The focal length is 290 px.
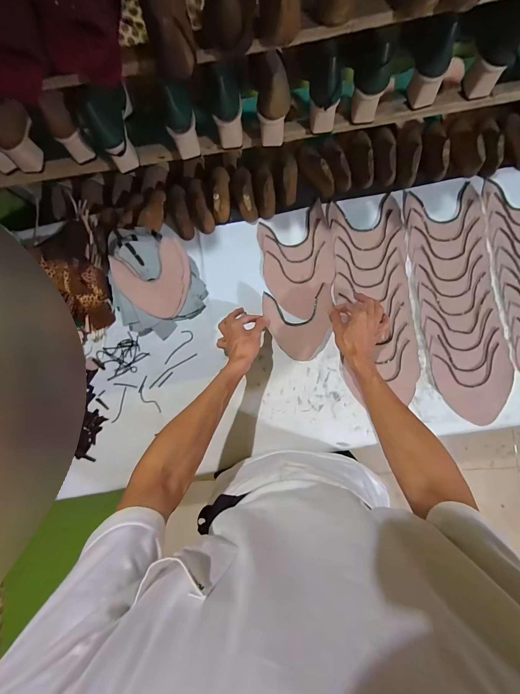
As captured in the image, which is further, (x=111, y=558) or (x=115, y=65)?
(x=115, y=65)

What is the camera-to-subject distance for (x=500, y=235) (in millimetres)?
650

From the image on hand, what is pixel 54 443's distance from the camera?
88.1 centimetres

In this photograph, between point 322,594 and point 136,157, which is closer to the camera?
point 322,594

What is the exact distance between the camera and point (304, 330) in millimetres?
658

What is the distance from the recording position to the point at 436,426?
638 millimetres

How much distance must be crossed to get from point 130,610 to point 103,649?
1.18 inches

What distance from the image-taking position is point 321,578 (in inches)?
9.22

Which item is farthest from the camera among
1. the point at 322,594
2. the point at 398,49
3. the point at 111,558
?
the point at 398,49

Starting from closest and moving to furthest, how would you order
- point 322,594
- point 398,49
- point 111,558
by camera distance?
1. point 322,594
2. point 111,558
3. point 398,49

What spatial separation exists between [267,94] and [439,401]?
70.3 centimetres

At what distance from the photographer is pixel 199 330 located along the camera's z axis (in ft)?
2.323

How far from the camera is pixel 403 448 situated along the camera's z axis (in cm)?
40.0

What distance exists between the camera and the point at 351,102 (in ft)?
1.902

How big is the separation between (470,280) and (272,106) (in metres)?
0.550

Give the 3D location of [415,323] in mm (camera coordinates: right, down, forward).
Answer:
(353, -54, 655)

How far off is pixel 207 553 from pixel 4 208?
121.0 centimetres

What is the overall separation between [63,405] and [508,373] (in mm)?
1192

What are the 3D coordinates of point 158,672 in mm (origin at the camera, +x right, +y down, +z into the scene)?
(-61, 195, 172)

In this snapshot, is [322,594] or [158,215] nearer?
[322,594]

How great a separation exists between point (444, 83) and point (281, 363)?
97.7cm

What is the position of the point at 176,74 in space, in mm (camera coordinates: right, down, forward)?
(-119, -390, 411)

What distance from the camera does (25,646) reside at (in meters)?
0.192
